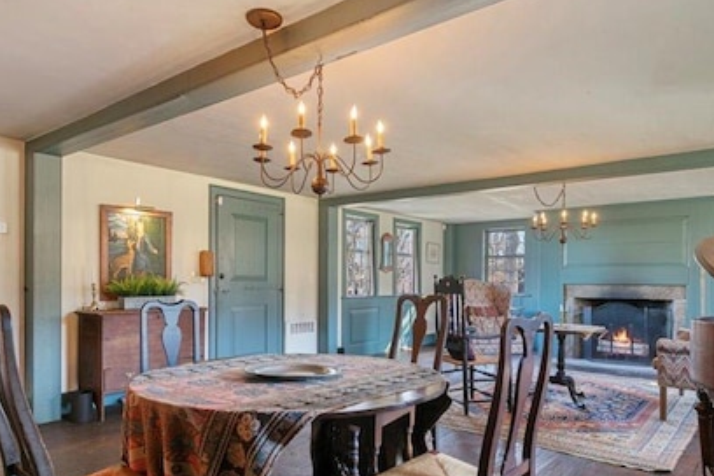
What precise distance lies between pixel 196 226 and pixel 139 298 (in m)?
1.19

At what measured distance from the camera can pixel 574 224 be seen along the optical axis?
798 cm

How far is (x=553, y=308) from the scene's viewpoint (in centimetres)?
810

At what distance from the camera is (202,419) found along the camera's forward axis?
1.56m

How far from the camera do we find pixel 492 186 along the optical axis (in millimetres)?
5557

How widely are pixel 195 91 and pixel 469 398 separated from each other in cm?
361

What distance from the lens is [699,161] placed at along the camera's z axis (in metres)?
4.52

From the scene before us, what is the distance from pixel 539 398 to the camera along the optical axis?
1.76 m

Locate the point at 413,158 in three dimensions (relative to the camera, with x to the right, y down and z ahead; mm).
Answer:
(503, -703, 4771)

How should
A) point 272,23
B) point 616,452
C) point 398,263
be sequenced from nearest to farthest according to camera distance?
point 272,23, point 616,452, point 398,263

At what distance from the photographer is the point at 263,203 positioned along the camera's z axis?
608 centimetres

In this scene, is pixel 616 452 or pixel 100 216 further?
pixel 100 216

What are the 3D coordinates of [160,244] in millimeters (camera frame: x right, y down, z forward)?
(-1932, 72, 4922)

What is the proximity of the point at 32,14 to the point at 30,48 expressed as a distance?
1.17 feet

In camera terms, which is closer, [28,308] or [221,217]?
[28,308]

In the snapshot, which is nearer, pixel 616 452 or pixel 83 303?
pixel 616 452

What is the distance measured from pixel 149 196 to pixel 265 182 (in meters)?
1.28

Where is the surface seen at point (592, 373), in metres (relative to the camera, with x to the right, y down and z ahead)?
(2.93, 1.72, 6.46)

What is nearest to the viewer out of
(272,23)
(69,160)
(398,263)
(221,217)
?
(272,23)

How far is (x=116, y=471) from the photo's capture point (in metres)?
1.72

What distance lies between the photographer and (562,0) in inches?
86.6

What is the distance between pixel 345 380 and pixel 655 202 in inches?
269

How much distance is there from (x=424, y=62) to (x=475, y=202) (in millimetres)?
4782
